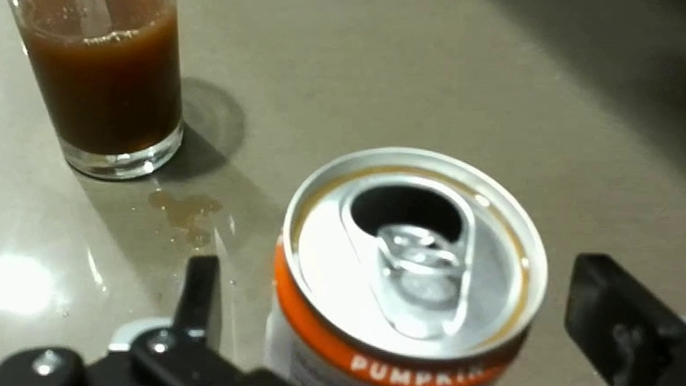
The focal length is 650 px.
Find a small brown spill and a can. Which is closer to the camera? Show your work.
Small brown spill: at (186, 209), depth ≈ 30.9 cm
Can: at (413, 263), depth ≈ 13.4 cm
Depths: 13.4 < 30.9
Answer: can
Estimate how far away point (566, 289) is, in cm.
28.8
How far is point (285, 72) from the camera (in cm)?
37.6
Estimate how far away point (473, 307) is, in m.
0.132
